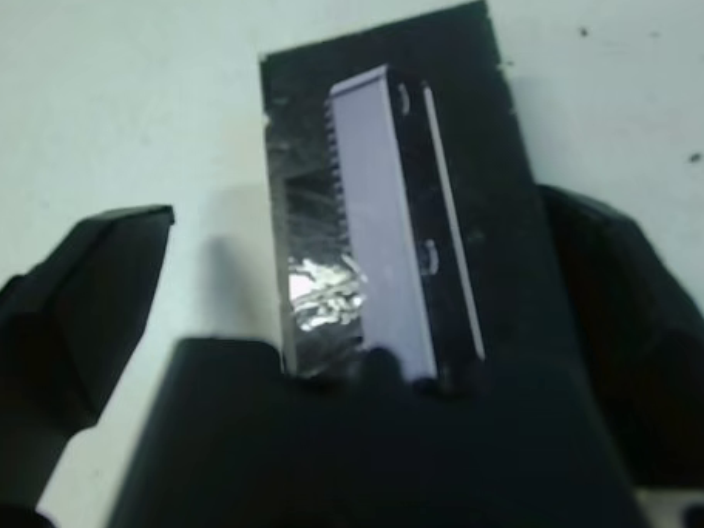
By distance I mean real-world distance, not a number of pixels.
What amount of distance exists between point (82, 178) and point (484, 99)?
107 mm

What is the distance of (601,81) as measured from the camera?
0.108 metres

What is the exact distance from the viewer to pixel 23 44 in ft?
0.458

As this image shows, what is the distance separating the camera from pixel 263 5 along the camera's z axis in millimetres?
128

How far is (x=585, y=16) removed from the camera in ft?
0.369

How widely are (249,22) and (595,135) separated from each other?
0.095 metres

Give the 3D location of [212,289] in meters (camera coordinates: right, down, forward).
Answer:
(-0.034, 0.006, 0.111)

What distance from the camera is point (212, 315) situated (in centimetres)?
11.0

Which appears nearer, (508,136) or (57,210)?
(508,136)

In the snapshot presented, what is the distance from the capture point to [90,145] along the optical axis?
12.7 centimetres

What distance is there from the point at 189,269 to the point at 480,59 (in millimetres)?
81

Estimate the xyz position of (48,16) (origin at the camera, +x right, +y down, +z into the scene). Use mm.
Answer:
(-95, -78, 140)

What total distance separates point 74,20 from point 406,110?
0.384 feet

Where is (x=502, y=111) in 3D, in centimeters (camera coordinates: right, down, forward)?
(2.8, -2.9, 8.7)

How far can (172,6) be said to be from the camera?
0.437ft

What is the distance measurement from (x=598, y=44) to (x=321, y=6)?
71 mm

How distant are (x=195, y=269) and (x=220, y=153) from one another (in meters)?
0.031

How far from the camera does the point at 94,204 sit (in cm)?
12.2

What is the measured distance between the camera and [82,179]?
0.408ft

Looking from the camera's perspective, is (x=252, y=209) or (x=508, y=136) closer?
(x=508, y=136)
